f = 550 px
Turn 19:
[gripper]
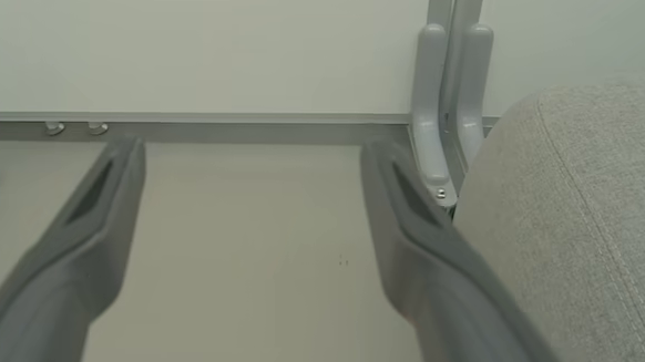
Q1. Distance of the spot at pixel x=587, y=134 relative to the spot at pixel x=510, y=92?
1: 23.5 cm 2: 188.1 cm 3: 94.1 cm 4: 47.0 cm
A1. 4: 47.0 cm

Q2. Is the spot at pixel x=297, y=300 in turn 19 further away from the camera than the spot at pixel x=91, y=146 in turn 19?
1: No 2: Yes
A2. 1: No

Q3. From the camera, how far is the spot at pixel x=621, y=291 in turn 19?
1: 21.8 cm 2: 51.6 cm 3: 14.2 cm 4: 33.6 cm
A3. 4: 33.6 cm

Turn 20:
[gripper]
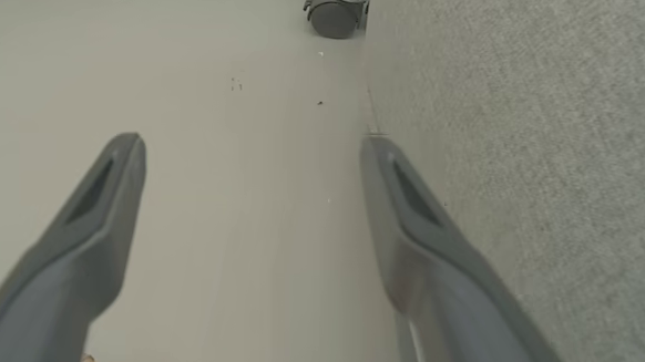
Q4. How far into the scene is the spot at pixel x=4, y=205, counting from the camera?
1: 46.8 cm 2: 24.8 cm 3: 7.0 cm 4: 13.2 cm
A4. 1: 46.8 cm

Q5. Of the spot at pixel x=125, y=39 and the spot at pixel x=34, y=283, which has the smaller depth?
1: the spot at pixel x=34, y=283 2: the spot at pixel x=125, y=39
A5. 1: the spot at pixel x=34, y=283

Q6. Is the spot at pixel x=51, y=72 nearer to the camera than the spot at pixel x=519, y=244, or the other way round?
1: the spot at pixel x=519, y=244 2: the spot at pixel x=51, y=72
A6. 1: the spot at pixel x=519, y=244

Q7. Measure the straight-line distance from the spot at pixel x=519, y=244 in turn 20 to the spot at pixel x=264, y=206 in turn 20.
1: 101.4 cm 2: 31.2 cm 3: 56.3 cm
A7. 2: 31.2 cm

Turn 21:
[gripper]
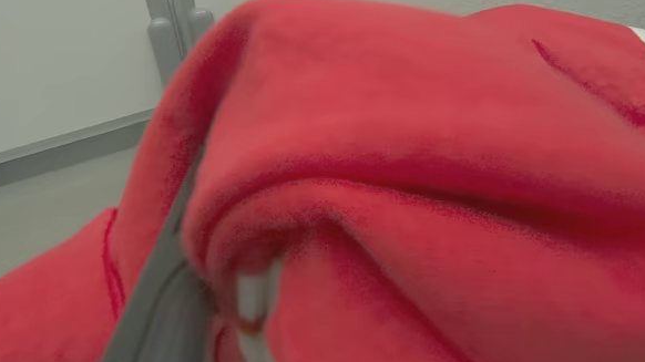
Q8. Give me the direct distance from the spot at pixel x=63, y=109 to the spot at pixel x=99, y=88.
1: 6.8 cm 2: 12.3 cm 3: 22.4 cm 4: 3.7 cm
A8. 1: 6.8 cm

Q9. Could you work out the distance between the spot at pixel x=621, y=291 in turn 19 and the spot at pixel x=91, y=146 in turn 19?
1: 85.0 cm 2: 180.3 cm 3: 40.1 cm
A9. 1: 85.0 cm

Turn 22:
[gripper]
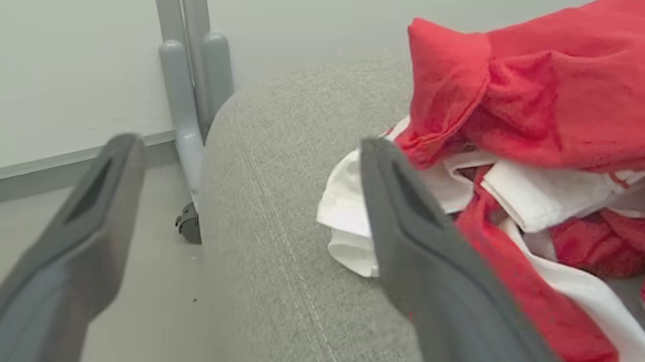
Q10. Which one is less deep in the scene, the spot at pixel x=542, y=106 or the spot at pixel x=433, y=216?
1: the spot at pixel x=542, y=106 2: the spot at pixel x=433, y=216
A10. 2: the spot at pixel x=433, y=216

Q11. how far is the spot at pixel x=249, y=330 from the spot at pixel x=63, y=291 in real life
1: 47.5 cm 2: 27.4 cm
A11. 2: 27.4 cm

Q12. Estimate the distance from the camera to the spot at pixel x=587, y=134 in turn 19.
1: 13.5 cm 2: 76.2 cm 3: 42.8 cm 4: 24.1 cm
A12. 3: 42.8 cm

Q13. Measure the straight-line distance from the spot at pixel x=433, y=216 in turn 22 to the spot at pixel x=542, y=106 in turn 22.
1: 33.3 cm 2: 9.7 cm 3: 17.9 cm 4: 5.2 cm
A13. 3: 17.9 cm

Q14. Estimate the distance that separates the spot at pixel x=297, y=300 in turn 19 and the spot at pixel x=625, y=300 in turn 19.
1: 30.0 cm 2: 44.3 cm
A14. 2: 44.3 cm

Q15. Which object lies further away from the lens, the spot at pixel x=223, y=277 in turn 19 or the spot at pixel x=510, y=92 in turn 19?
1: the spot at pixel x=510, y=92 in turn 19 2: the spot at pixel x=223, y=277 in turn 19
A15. 1: the spot at pixel x=510, y=92 in turn 19

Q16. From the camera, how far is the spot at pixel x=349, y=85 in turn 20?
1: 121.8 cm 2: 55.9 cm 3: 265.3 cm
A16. 2: 55.9 cm

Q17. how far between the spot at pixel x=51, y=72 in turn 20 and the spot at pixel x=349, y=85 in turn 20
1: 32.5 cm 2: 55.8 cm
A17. 1: 32.5 cm

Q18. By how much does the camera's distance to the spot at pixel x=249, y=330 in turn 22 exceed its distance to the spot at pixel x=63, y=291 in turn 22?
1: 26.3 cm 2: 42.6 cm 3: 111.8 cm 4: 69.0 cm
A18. 1: 26.3 cm

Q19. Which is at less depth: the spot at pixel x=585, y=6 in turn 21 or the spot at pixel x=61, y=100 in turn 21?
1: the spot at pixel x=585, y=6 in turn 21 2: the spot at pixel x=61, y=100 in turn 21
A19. 1: the spot at pixel x=585, y=6 in turn 21

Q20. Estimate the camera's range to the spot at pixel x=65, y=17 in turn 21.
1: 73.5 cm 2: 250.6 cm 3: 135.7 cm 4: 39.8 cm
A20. 1: 73.5 cm

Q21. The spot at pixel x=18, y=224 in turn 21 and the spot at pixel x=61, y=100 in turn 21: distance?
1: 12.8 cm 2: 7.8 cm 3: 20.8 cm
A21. 3: 20.8 cm

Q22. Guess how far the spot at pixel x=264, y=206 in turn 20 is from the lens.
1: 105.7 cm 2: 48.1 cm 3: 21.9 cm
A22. 2: 48.1 cm

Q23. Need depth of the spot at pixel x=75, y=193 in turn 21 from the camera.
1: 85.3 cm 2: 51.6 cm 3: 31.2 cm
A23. 1: 85.3 cm

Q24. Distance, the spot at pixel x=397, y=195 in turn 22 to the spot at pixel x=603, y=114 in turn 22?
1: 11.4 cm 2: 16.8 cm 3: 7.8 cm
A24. 2: 16.8 cm

